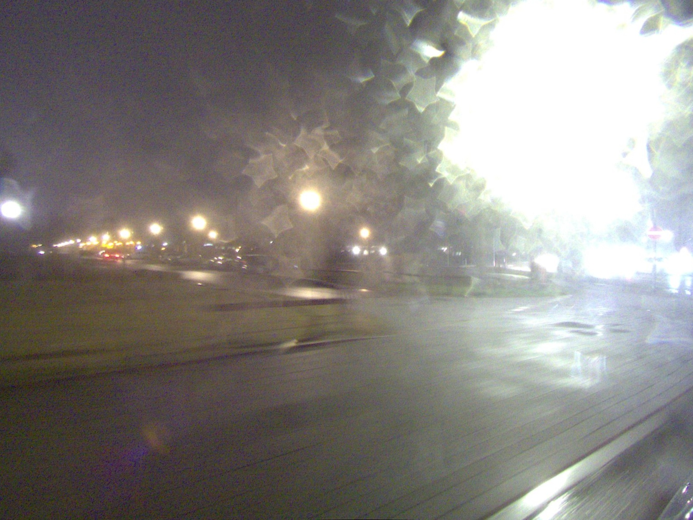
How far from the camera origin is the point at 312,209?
46.5m

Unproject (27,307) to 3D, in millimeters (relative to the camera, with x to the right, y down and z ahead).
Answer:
(-7384, 1046, 10335)

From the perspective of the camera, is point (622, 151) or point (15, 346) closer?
point (15, 346)

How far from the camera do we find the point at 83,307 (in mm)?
10081

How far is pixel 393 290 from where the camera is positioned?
17.4 meters

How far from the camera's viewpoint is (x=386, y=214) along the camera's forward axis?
39736 mm

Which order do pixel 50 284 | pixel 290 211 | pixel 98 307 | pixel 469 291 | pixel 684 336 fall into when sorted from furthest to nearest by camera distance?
pixel 290 211 > pixel 50 284 > pixel 469 291 > pixel 98 307 > pixel 684 336

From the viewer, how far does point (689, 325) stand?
28.7 ft

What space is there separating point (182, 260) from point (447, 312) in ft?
163

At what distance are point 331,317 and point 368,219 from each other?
3369 cm

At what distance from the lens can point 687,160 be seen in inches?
677

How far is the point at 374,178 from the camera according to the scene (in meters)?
42.4

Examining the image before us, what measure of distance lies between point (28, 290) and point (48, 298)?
8.84 feet

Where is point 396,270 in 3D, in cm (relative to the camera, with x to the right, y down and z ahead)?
(255, 48, 2159)

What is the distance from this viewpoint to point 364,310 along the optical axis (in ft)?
35.2

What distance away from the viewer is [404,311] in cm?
1051

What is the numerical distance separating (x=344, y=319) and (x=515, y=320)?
373 cm

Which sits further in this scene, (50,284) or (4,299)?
(50,284)

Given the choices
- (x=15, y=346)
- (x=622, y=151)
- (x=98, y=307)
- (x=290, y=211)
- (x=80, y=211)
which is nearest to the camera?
(x=15, y=346)

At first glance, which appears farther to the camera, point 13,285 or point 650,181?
point 650,181

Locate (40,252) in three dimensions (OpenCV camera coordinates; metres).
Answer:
(-16.07, -0.40, 23.44)

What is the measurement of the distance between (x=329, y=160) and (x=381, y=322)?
3325mm

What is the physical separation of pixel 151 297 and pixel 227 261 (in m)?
27.9
